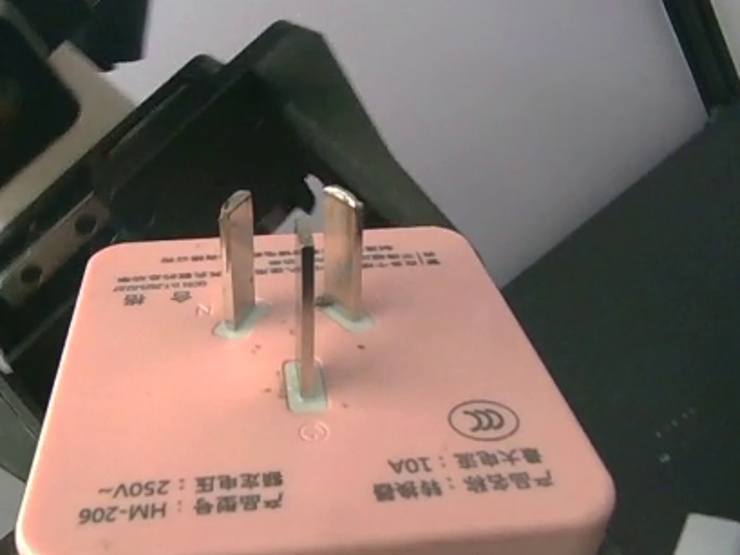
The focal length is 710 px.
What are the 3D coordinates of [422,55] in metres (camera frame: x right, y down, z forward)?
(0.050, -0.220, 0.713)

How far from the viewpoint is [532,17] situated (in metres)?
0.747

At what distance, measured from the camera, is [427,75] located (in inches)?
28.32

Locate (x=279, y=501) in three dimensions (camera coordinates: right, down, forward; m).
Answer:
(-0.009, 0.022, 0.069)

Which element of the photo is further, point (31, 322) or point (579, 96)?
point (579, 96)

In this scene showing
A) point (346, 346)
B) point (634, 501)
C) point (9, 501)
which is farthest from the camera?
point (9, 501)

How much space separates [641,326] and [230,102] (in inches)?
18.50

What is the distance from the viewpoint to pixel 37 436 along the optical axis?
6.04 inches

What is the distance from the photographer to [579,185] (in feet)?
2.674

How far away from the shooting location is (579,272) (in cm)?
68.1

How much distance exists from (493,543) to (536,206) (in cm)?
75.9

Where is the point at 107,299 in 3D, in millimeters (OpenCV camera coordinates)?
(-36, 3, 93)

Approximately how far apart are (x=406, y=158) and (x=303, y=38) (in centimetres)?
55.6

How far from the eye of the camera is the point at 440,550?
0.224ft

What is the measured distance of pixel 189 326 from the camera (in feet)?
0.293

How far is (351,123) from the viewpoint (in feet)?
0.562

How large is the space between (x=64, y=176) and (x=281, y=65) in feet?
0.220

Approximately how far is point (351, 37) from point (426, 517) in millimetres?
664

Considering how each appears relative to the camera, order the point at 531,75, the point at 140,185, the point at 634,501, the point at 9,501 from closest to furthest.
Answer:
1. the point at 140,185
2. the point at 634,501
3. the point at 9,501
4. the point at 531,75

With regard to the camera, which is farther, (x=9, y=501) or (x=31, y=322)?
(x=9, y=501)

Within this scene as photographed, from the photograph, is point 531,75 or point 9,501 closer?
point 9,501

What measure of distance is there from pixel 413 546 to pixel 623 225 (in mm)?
684

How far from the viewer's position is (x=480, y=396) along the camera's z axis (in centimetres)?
8.2
